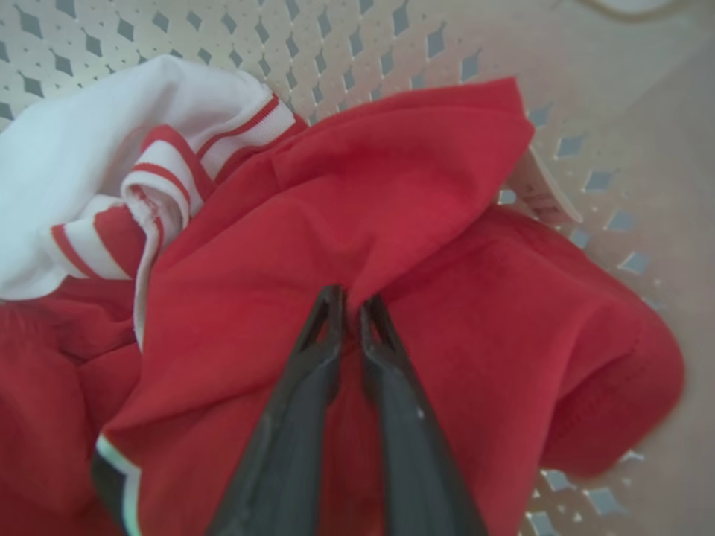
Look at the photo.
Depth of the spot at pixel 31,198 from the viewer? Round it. 11 centimeters.
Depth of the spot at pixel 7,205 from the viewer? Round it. 11 centimeters.
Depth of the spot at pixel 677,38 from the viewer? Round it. 7 centimeters.
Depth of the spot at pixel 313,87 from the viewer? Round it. 13 centimeters.
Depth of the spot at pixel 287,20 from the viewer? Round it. 12 centimeters.
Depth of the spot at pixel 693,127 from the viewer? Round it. 8 centimeters.
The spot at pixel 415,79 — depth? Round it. 11 centimeters.
